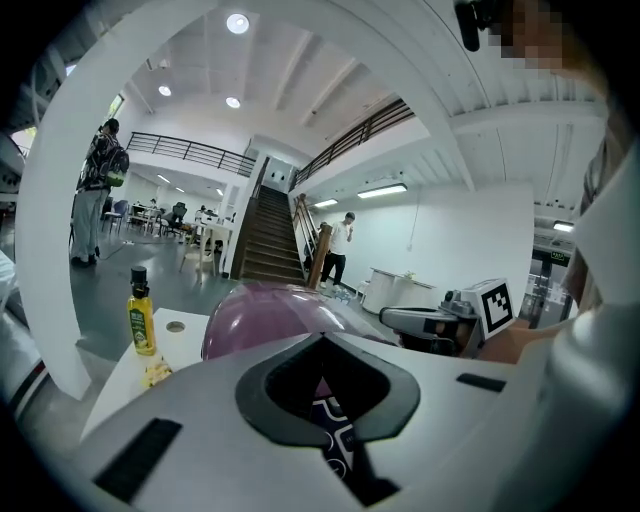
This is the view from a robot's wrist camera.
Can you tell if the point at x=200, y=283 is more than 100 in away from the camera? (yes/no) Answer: No.
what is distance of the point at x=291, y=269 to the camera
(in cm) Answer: 302.2 cm.
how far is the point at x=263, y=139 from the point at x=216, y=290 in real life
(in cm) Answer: 691.2 cm.
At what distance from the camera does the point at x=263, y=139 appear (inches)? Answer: 213.4 in.
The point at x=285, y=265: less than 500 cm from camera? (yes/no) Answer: Yes.
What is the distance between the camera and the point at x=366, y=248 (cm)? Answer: 352.9 cm.
